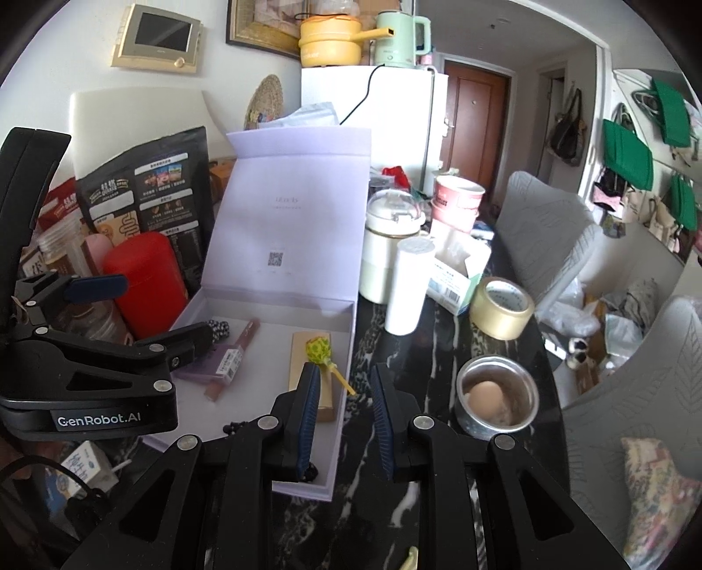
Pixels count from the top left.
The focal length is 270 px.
1. How far is the lollipop from where the picture was taken?
26.4 centimeters.
2. Find the true width of the white tumbler.
4.6 centimeters or so.
3. Length of the straight line joining the cream pot @ (386,246) and the egg @ (496,397)?
Roughly 22.9 centimeters in a straight line.
